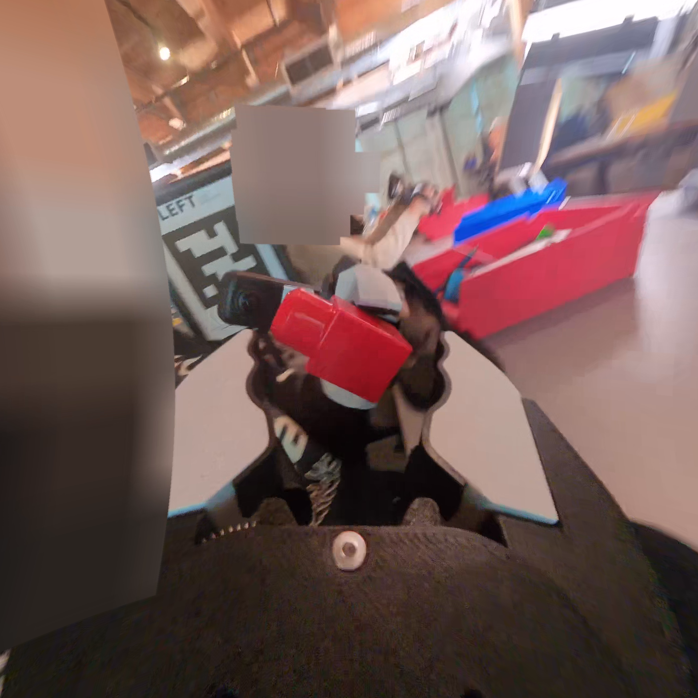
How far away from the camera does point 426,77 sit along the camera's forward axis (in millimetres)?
4994

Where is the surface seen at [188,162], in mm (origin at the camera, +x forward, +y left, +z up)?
(4319, 2373, 2754)

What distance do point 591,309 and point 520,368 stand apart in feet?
0.516

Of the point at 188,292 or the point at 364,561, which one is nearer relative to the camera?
the point at 364,561

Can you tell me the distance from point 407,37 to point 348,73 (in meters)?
0.818

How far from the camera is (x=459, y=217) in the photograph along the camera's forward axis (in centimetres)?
137.7

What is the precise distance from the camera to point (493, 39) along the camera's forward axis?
4454 mm

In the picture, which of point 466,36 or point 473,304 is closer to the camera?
point 473,304

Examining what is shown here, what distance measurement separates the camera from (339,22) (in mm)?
3747

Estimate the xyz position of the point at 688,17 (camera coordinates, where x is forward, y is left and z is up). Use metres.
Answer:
(0.528, -0.612, 0.597)

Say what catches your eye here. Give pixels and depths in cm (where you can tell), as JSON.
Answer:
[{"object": "table", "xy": [604, 358], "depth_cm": 32.1}, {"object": "black-and-white marker board", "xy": [211, 257], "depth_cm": 56.6}, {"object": "blue bin", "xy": [510, 215]}]

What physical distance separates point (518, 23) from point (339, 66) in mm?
2595

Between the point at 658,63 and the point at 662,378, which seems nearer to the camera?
the point at 662,378

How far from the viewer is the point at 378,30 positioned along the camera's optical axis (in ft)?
11.757

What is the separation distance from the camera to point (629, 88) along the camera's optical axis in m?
1.988

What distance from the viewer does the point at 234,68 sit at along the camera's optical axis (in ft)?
12.384

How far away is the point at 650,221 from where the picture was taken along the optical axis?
1.926ft

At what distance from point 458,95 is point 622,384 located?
634.5 cm
